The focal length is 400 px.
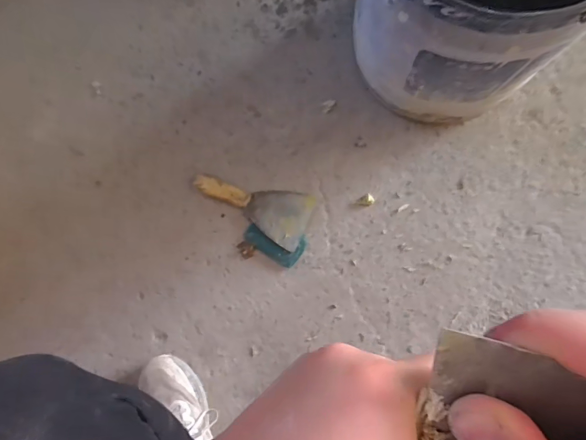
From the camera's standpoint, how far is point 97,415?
0.909ft

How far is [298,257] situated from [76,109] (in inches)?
18.88

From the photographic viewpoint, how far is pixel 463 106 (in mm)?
574

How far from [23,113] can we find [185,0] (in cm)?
36.6

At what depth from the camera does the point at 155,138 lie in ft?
2.280

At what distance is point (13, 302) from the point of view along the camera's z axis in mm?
721

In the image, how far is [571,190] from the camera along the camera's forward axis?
0.627 metres

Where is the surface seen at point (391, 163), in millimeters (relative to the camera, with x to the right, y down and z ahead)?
(154, -87, 647)

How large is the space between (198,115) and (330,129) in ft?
0.742

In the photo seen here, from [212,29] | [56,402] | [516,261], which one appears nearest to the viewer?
[56,402]

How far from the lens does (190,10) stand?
2.255 ft

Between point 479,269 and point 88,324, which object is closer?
point 479,269

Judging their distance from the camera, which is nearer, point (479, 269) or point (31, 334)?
point (479, 269)

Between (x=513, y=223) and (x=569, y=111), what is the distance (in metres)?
0.184

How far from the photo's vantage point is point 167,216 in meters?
0.691

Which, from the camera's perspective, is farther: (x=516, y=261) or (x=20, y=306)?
(x=20, y=306)

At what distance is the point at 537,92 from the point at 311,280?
0.438 meters

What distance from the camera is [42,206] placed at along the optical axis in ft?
2.400

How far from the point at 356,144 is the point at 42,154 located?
1.866 feet

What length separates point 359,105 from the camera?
65.7 centimetres

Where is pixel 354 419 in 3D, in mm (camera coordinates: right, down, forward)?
(19, 62, 121)

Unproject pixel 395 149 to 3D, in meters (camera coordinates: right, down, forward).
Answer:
(0.160, -0.110, 0.646)

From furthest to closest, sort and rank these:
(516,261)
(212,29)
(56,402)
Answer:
(212,29)
(516,261)
(56,402)
